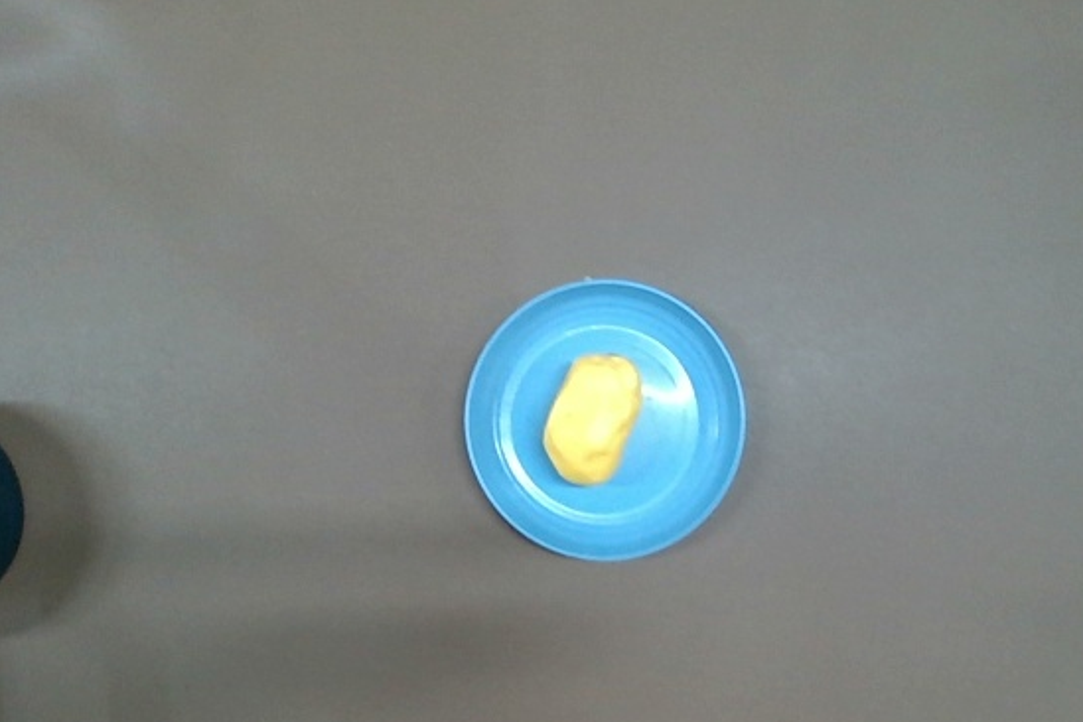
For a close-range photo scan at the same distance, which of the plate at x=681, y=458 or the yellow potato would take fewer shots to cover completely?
the yellow potato

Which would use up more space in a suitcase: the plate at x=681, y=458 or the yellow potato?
the plate

